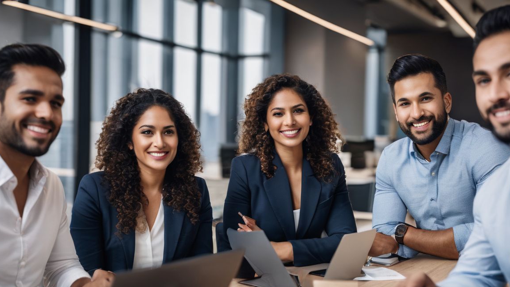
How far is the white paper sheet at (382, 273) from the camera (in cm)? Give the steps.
Edge pixels: (354, 278), (404, 278)
True size: about 17.9 cm
Size in the image = 404 - 354 = 50 px
Focal length: about 520 px
Depth = focal length * true size / size in the image = 520 * 17.9 / 50 = 186.2 cm
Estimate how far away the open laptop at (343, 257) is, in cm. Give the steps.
Edge pixels: (375, 230), (329, 280)
True size: about 22.1 cm
Size in the image = sqrt((375 - 329)^2 + (280 - 230)^2) = 68 px
Depth = focal length * true size / size in the image = 520 * 22.1 / 68 = 169.0 cm
